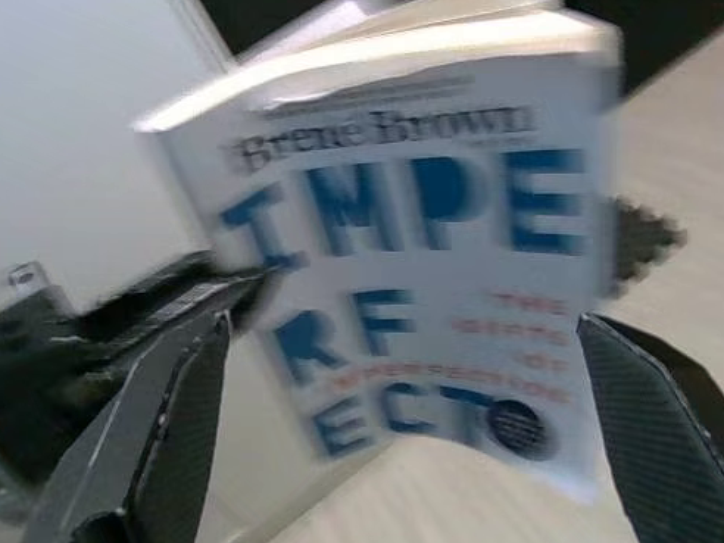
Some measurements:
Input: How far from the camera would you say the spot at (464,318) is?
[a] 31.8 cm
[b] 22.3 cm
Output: b
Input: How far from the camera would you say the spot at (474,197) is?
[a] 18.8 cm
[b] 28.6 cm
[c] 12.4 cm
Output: a
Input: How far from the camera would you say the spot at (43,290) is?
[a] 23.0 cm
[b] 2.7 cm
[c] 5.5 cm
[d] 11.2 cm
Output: a
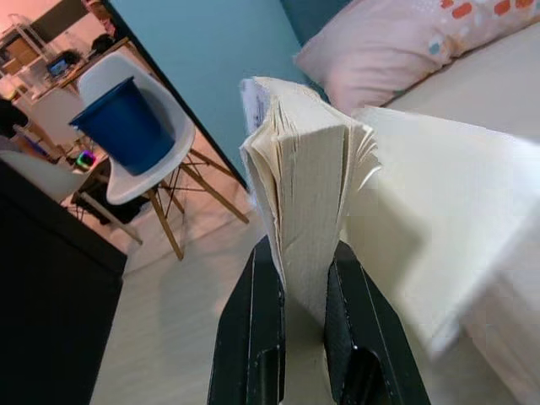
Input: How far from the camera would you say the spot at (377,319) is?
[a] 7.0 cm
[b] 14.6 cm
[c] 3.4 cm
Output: a
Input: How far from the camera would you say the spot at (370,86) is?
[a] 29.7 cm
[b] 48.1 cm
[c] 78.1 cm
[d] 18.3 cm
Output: c
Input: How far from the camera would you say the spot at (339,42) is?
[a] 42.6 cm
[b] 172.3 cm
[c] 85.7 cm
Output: c
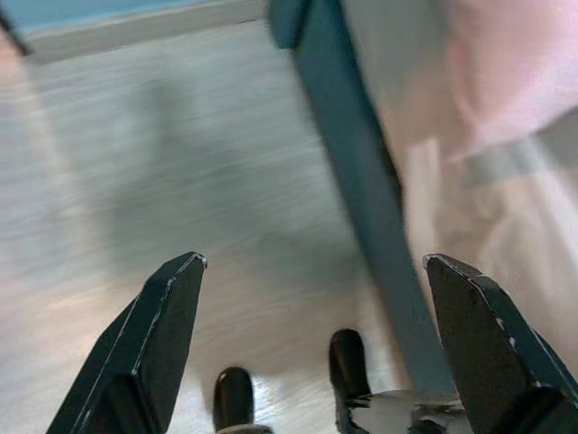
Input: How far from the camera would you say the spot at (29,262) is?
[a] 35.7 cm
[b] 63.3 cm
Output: b
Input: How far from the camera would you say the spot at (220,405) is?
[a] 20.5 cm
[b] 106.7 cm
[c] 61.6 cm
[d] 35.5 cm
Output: c
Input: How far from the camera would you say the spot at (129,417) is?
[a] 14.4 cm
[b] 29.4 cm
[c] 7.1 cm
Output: c
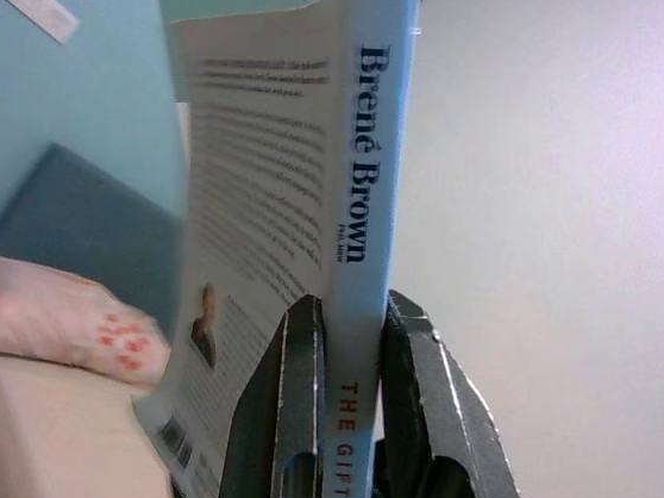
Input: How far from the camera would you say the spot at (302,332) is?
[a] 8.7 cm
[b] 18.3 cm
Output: a
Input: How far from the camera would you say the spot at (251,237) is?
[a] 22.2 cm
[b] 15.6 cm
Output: b
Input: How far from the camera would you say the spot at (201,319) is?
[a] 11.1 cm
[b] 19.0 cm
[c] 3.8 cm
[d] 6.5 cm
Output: b
